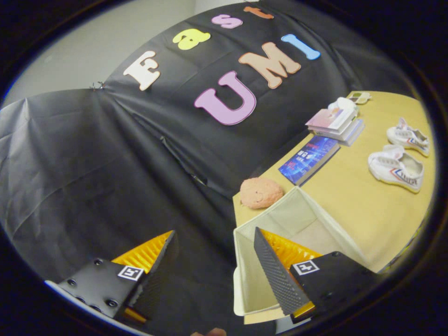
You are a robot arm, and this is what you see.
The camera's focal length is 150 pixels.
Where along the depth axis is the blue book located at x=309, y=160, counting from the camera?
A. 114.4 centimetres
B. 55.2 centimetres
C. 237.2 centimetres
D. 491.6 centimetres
B. 55.2 centimetres
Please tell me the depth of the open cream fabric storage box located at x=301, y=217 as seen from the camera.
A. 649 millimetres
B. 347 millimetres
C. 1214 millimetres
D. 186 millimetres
B. 347 millimetres
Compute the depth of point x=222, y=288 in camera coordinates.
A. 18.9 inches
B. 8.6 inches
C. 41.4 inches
A. 18.9 inches
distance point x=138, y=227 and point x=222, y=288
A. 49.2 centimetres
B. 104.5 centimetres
A. 49.2 centimetres
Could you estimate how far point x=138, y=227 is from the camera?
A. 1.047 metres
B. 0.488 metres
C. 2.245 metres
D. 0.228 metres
B. 0.488 metres
